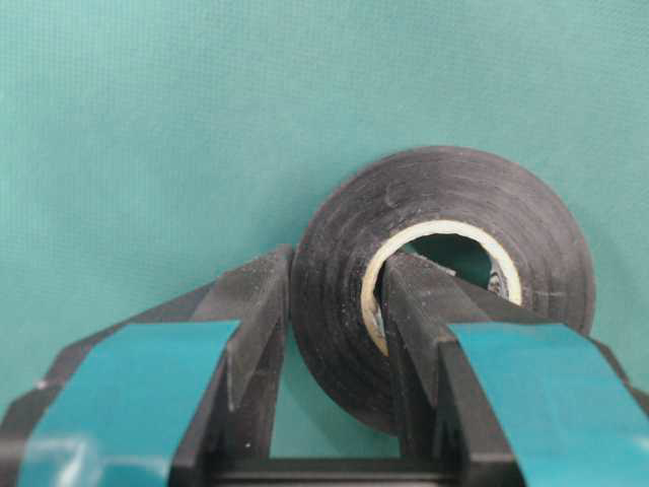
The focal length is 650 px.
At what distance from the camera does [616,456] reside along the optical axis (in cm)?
6.8

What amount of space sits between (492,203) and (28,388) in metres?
0.133

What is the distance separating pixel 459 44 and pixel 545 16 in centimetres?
2.1

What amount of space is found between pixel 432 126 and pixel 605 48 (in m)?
0.044

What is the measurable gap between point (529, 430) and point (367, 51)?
11.1cm

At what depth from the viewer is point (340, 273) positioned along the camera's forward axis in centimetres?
14.1

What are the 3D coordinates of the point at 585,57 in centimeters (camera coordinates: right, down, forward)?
(6.3, -4.1, 15.7)

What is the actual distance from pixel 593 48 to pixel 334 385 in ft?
0.328

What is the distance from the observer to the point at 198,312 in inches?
4.43

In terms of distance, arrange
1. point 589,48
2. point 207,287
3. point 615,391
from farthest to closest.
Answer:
point 589,48 > point 207,287 > point 615,391

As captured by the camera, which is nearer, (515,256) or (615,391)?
(615,391)

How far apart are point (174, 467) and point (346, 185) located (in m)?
0.079

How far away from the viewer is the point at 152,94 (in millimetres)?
166

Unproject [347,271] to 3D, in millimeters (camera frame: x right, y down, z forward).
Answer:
(6, 9, 141)

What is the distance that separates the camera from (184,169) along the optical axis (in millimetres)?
168

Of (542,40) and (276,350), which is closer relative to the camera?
(276,350)

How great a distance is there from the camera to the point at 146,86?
0.545ft

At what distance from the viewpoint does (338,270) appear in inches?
5.55

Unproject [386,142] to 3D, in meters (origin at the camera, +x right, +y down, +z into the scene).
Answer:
(0.016, -0.022, 0.163)

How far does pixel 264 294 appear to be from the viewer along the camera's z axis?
0.121 metres

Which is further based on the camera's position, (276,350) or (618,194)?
(618,194)

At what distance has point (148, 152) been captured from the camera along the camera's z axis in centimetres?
16.8

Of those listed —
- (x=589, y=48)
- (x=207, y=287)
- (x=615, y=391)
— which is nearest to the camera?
(x=615, y=391)
